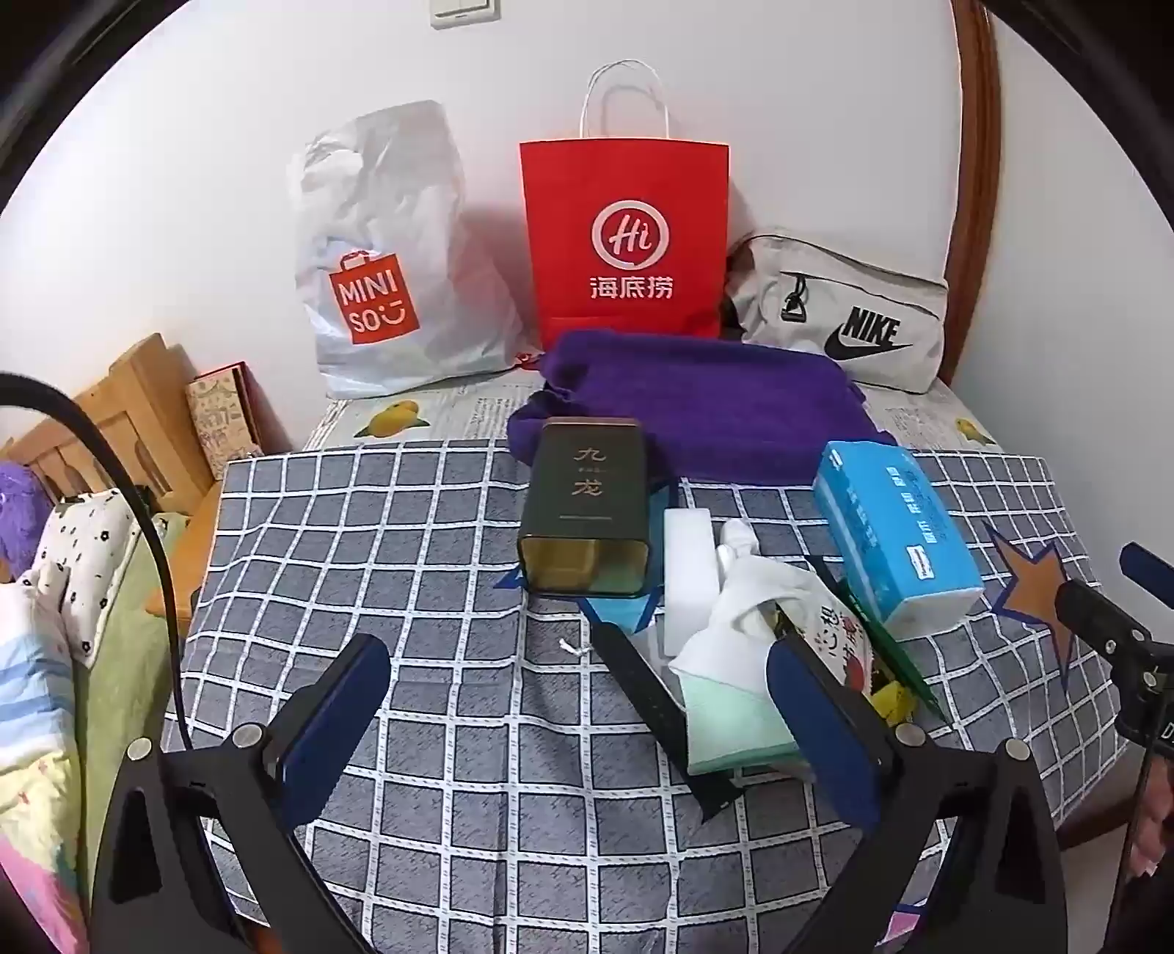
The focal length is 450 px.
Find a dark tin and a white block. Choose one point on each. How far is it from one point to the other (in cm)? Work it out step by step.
Dark tin: pixel (587, 505), depth ~ 27.3 cm
White block: pixel (688, 557), depth ~ 25.1 cm
Gap across the image ~ 6.4 cm
Depth gap = 27.3 - 25.1 = 2.2 cm
Total distance = sqrt(gap across the image**2 + depth gap**2) = sqrt(6.4**2 + 2.2**2) = 6.8 cm
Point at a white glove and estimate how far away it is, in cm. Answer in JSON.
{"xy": [742, 609], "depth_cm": 21.1}
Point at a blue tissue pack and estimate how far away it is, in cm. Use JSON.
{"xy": [891, 525], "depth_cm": 25.7}
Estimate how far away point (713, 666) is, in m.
0.203
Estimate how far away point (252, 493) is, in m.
0.369
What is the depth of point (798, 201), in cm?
48.7
